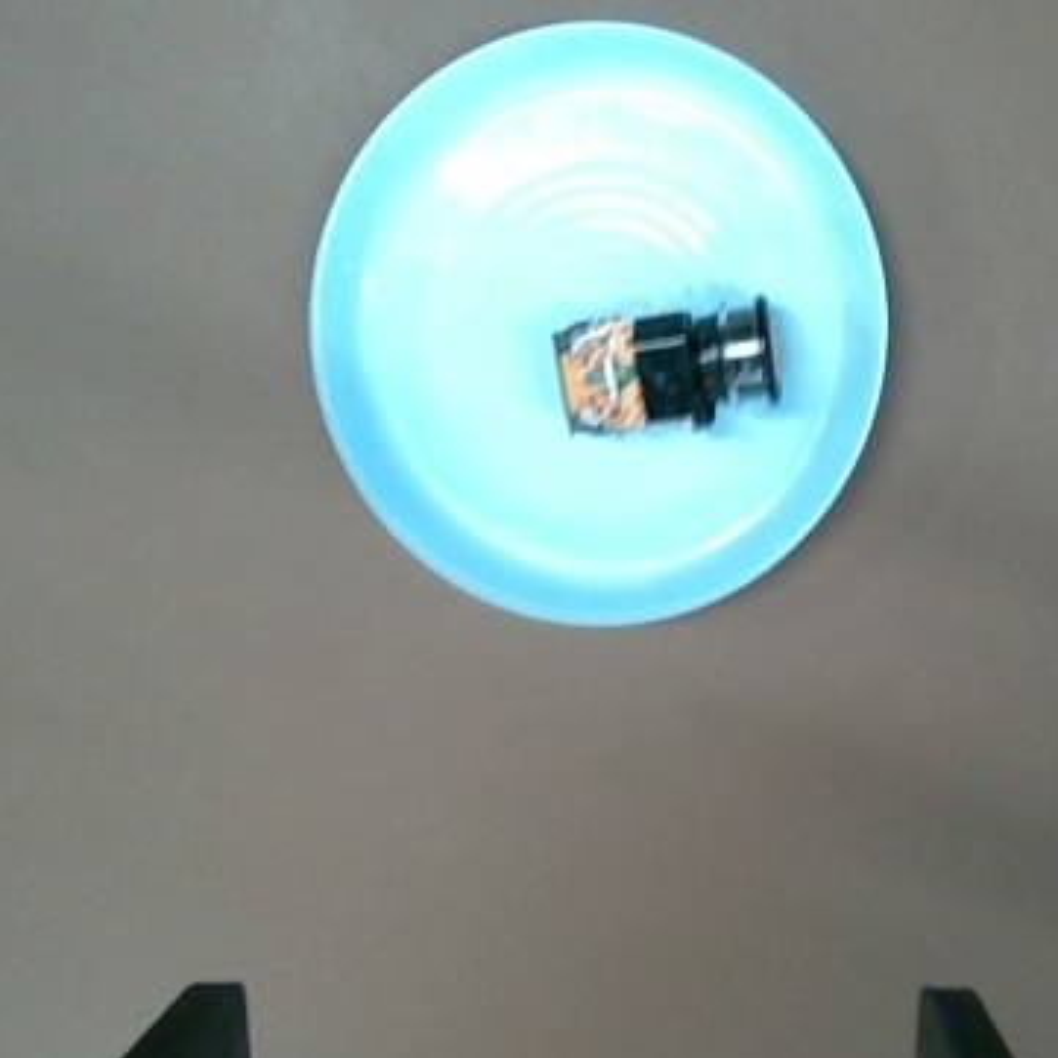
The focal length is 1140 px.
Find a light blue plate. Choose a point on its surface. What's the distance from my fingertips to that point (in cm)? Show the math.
Where the fingertips would meet: at (582, 1048), depth ≈ 16.4 cm
Light blue plate: at (590, 168), depth ≈ 35.8 cm
Forward = object depth − fingertip depth = 35.8 − 16.4 = 19.4 cm
Right of the fingertips ≈ -1.0 cm
Down from the fingertips ≈ -20.5 cm
Distance = √(forward² + right² + down²) = √(19.4² + (-1.0)² + (-20.5)²) = 28.2 cm
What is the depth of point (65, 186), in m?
0.387
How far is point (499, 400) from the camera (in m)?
0.381
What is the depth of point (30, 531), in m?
0.421
